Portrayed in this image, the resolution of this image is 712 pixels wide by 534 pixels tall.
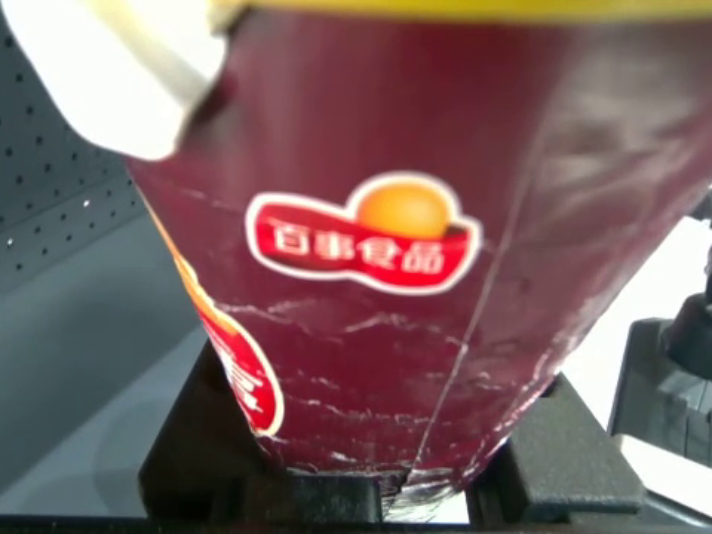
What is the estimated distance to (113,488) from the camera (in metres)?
0.28

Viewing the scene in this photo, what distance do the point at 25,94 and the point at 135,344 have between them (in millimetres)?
202

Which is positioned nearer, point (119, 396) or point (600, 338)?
point (119, 396)

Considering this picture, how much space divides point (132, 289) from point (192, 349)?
84mm

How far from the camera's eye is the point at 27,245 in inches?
15.05

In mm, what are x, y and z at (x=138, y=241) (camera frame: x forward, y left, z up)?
(449, 207, 25)

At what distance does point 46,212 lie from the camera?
391mm

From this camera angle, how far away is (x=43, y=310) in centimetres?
36.6

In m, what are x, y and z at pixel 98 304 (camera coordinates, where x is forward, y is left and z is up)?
(0.383, 0.211, -0.031)

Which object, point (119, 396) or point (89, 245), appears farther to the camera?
point (89, 245)

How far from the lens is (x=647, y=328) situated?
592 mm

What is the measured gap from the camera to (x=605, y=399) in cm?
50.9

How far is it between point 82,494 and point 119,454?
0.099 feet

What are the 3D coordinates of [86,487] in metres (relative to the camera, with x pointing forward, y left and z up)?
(0.278, 0.162, -0.133)

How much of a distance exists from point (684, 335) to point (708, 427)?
0.10 metres

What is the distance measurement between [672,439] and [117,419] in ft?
1.61

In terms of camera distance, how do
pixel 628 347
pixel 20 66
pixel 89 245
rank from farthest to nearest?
1. pixel 628 347
2. pixel 89 245
3. pixel 20 66

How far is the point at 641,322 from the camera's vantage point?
598 mm

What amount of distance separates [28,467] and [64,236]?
8.24 inches

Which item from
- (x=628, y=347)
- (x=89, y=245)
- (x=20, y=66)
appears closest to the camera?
(x=20, y=66)

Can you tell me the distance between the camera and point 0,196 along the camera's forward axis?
35.3 centimetres

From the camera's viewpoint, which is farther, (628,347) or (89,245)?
(628,347)

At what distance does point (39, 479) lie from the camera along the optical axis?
0.902 ft
